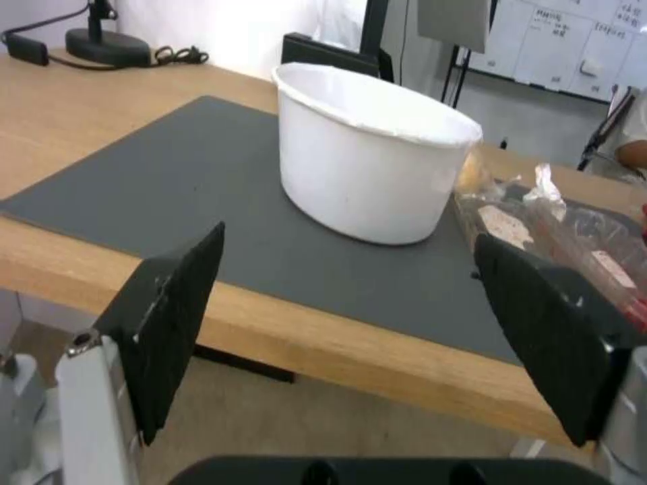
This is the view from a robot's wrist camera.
Input: Q: distance between point (443,386) and the white bowl near (368,152)?
Output: about 15.0 cm
Input: Q: distance between point (445,436) and point (447,72)?
Output: about 211.8 cm
Input: Q: distance between point (426,221) and point (127,47)?
Output: about 62.5 cm
Input: Q: distance between point (608,91) and point (534,344)?
Output: about 351.5 cm
Input: Estimate how far from the lens the white bowl near (368,152) is.
Output: about 27.9 cm
Input: For this image, determine the depth of point (127,47).
Output: about 62.5 cm
